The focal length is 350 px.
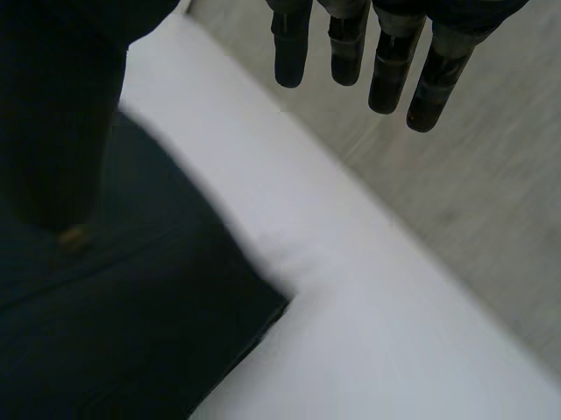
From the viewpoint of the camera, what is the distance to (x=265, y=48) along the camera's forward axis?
2.475ft

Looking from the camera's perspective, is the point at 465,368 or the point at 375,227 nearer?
the point at 465,368

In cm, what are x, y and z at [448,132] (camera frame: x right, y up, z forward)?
(27.9, 12.2, 56.1)

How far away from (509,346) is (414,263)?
0.612ft

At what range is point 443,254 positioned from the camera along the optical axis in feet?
1.934

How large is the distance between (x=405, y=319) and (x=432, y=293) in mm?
97

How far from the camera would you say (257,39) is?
763 mm

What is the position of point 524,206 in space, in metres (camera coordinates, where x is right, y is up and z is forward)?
(0.370, 0.000, 0.513)

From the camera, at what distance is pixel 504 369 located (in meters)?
0.478

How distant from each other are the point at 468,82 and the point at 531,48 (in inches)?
3.35

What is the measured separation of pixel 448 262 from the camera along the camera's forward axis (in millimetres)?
585

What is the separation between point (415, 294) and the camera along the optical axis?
0.500 m

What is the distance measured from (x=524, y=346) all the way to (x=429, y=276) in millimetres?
181

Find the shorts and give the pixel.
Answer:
(115, 332)

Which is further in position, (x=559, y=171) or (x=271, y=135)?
(x=271, y=135)

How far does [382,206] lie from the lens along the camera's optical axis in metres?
0.639

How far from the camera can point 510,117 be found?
0.509 meters
